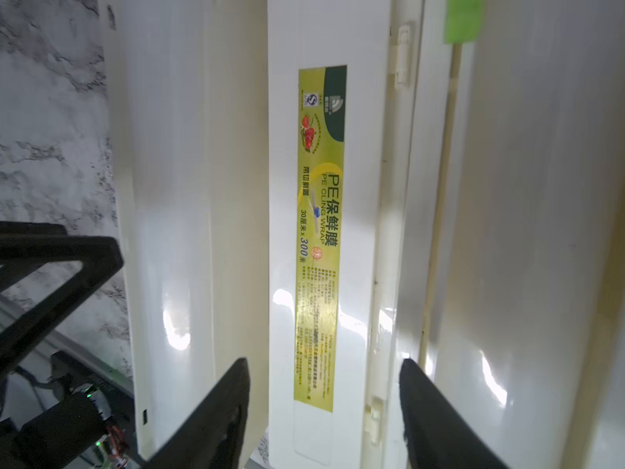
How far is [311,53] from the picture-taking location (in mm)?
112

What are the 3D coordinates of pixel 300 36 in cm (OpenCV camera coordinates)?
(-0.5, -8.0, 11.3)

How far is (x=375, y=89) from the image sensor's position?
0.341ft

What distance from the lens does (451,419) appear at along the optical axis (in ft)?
0.221

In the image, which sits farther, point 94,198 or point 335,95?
point 94,198

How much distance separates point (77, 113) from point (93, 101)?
0.104 ft

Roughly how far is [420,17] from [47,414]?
498 millimetres

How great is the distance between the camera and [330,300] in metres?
0.132

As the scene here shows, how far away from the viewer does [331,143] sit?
0.117m

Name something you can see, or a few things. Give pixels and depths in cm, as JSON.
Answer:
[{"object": "lid", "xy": [322, 227], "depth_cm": 12.7}]

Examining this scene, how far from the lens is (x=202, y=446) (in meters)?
0.064

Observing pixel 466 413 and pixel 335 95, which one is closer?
pixel 335 95

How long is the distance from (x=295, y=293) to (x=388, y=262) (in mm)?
51

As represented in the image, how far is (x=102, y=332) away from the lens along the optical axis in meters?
0.349

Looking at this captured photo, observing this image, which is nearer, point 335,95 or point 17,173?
point 335,95

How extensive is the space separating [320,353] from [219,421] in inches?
2.98

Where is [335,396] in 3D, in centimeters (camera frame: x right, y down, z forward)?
(1.3, 8.0, 14.0)

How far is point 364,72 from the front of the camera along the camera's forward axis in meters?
0.104
